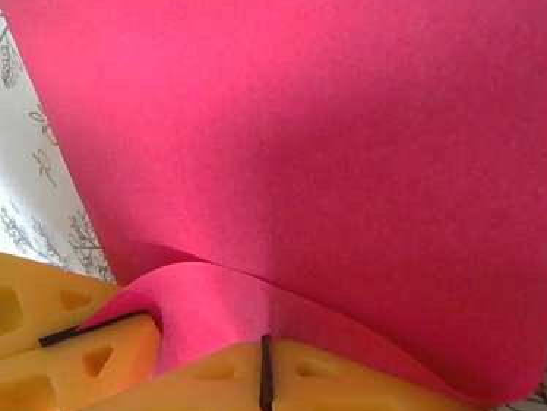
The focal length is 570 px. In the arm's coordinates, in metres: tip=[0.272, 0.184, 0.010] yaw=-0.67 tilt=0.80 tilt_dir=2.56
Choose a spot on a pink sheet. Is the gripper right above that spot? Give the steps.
Pink sheet: pixel (281, 6)
Where the gripper would land: (276, 360)
Gap right in the picture ≈ 0.003 m
Gap up in the picture ≈ 0.059 m
Picture right, in the arm's axes = (cos(yaw), sin(yaw)) = (cos(-0.67), sin(-0.67)) = (0.784, -0.621)
Picture up, in the arm's axes = (-sin(yaw), cos(yaw)) = (0.621, 0.784)
Move = gap right × picture right + gap up × picture up = 0.003 × (0.784, -0.621) + 0.059 × (0.621, 0.784) = (0.039, 0.044) m
Goal = tip + move = (0.272, 0.184) + (0.039, 0.044) = (0.311, 0.228) m
Length of the move = √(0.039² + 0.044²) = 0.059 m
Lined up (within 0.02 m)? 0.059 ≥ 0.02, so no
